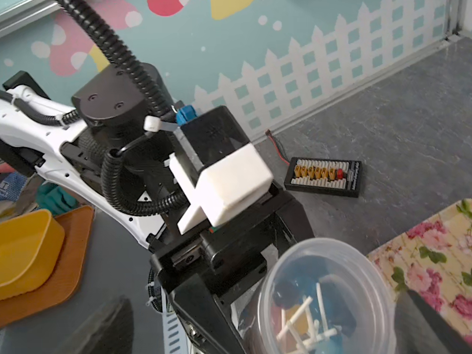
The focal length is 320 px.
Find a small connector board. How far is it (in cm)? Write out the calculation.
Location: (312, 175)
Endpoints: (287, 173), (360, 179)
Span in the image = √((360 - 287)² + (179 - 173)²) = 73 px
Real span ≈ 14.2 cm
Distance = focal length · real span / span in the image = 320 · 14.2 / 73 = 62.2 cm
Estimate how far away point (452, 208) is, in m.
0.504
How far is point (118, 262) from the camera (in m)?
0.647
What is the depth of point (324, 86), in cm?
83.7
